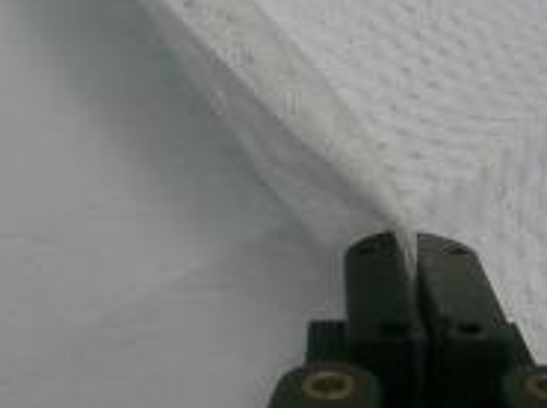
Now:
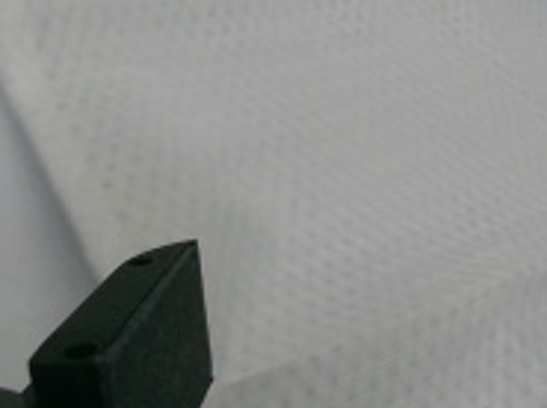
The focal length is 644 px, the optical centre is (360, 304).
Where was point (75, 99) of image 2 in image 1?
out of view
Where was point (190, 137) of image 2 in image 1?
out of view
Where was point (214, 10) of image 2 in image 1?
out of view
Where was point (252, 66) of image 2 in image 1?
out of view
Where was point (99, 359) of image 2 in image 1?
on the gripper
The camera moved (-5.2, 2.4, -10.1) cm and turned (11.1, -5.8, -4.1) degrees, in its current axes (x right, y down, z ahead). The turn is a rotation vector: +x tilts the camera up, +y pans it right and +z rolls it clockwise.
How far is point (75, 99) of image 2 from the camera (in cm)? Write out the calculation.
In image 1: out of view, so can't triangulate
Depth by eye ≈ 20.6 cm
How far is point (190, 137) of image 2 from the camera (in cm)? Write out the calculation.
In image 1: out of view, so can't triangulate
Depth by eye ≈ 21.1 cm
